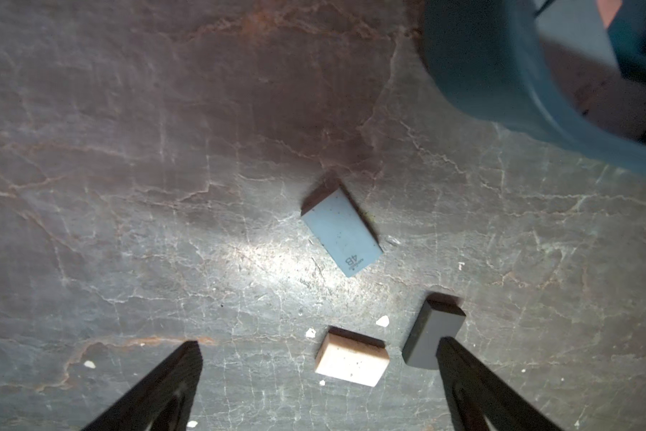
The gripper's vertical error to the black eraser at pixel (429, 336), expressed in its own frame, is 0.048 meters down.
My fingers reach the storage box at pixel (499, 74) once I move 0.048 meters to the right, 0.090 meters up and 0.011 meters forward.
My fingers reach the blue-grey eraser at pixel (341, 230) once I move 0.012 meters to the right, 0.023 meters up and 0.048 meters forward.
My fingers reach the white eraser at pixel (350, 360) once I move 0.021 meters to the right, 0.061 meters down and 0.037 meters forward.
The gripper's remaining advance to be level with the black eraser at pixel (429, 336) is 0.043 meters.
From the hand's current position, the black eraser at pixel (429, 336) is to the right.
